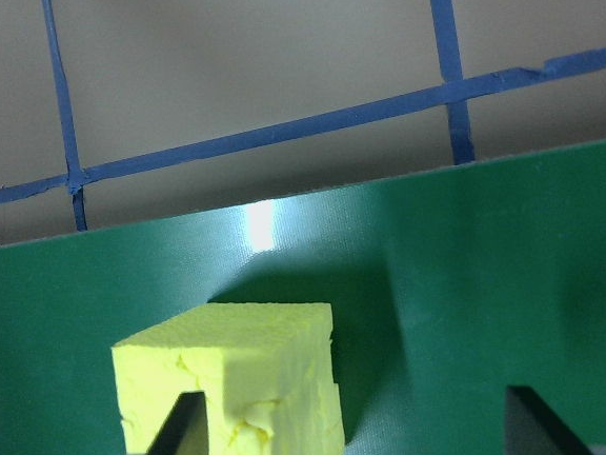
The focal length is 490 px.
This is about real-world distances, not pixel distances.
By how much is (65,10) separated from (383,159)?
232mm

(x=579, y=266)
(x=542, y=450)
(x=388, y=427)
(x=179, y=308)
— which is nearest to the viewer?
(x=542, y=450)

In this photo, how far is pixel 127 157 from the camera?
0.309 metres

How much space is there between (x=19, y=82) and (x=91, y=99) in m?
0.063

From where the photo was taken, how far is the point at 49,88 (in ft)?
1.072

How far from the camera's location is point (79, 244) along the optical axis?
0.240 metres

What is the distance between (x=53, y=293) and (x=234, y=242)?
105mm

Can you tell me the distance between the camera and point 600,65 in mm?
216

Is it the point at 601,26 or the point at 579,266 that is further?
the point at 601,26

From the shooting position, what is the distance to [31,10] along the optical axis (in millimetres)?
328

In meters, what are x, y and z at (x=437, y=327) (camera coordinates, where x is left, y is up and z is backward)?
(-0.051, -0.038, -0.185)

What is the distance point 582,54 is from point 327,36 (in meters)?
0.124

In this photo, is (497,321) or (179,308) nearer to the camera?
(497,321)

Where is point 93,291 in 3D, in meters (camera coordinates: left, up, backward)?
(0.102, -0.031, -0.239)

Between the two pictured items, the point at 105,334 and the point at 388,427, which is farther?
the point at 105,334

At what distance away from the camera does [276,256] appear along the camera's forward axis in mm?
206

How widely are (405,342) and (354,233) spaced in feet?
0.155

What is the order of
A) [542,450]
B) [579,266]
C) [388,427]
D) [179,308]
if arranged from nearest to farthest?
[542,450], [579,266], [388,427], [179,308]

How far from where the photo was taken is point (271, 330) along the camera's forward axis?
172 millimetres

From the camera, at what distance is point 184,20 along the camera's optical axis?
0.288 metres

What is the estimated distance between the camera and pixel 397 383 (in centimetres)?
19.2

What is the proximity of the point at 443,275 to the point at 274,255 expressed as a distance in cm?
7.0

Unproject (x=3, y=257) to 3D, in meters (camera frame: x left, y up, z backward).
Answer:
(0.155, -0.016, -0.257)
